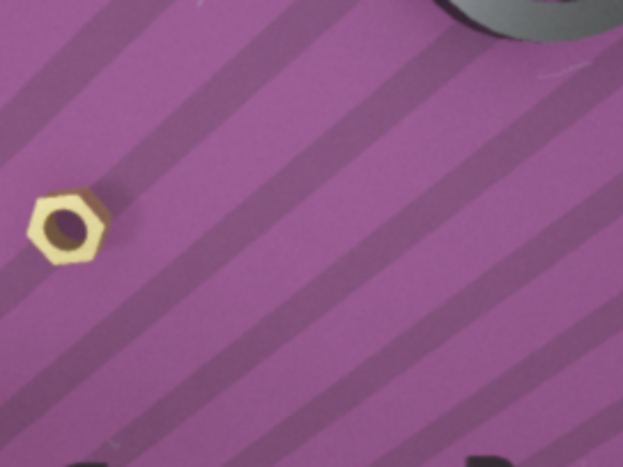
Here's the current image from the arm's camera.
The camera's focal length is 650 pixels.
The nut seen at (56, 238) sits 25 centimeters from the camera.
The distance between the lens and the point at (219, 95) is 24 centimeters.
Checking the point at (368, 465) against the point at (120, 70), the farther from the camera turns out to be the point at (368, 465).
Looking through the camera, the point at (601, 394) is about 29 centimeters away.
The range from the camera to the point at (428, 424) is 29 centimeters.
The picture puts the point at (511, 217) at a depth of 26 centimeters.
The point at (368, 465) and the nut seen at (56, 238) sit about 17 centimeters from each other.
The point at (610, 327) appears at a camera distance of 28 centimeters.
